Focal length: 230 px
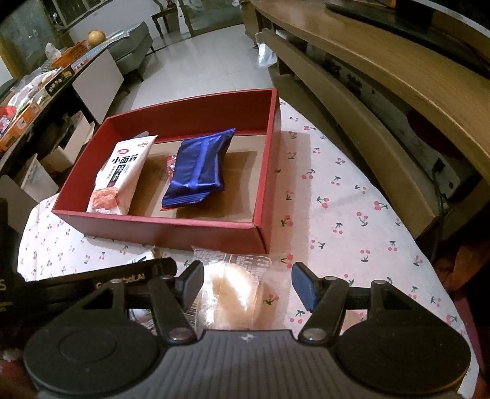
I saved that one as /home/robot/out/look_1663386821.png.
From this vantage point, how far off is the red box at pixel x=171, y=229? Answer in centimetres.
18.6
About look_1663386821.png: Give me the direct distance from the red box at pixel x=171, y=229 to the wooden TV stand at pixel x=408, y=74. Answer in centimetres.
26.9
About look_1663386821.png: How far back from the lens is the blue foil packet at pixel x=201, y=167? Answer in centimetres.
23.3
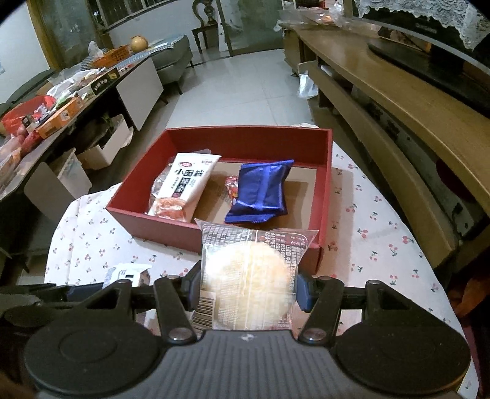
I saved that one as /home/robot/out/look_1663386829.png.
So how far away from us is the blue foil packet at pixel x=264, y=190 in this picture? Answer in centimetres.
27.4
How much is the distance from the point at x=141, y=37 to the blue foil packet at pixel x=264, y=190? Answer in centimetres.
185.7
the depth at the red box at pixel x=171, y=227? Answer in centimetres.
24.6
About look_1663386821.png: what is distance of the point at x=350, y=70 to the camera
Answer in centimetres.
28.6
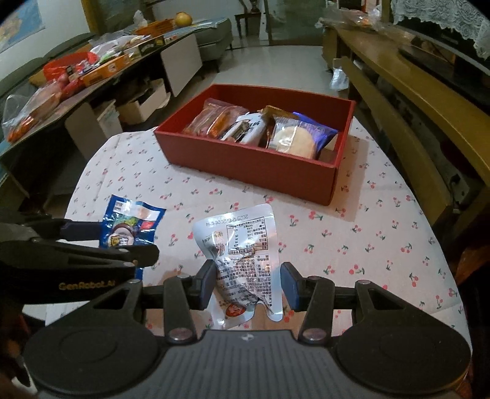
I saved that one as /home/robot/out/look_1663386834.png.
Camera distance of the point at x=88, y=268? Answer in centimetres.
8.8
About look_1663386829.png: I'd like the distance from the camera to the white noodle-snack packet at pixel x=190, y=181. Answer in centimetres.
30.1
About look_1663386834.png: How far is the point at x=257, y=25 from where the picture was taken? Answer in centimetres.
234.8
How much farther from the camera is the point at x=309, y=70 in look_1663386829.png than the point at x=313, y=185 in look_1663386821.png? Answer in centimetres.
38.3
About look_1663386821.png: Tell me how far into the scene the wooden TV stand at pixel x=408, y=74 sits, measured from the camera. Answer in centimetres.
15.0
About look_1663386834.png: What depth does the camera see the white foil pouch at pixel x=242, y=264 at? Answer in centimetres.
14.5
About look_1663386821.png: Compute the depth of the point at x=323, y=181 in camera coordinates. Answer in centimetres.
25.1
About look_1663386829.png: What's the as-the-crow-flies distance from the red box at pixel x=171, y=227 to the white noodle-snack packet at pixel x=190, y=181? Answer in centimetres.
8.1
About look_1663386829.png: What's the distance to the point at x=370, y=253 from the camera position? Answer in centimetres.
24.5
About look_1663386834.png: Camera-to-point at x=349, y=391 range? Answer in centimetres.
3.4
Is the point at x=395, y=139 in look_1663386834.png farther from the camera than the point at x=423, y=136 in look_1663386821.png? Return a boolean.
true
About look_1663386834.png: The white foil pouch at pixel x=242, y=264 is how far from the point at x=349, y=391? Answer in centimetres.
11.4
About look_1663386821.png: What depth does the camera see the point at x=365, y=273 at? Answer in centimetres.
19.0
